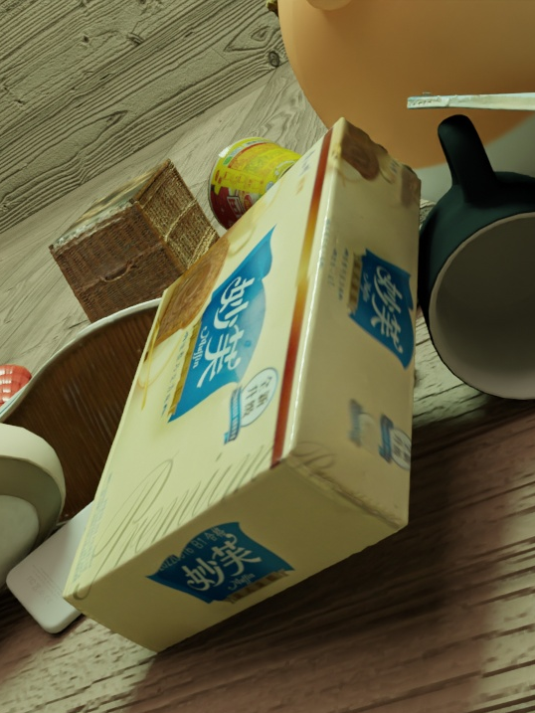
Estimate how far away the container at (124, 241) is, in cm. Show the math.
Endpoints: (70, 287), (199, 204)
Physical span ≈ 16.2 cm
Span in pixels = √((199 − 70)² + (287 − 204)²) = 153 px
Focal length ≈ 910 px
Distance from the camera = focal length × physical span / span in pixels = 910 × 16.2 / 153 = 96.4 cm
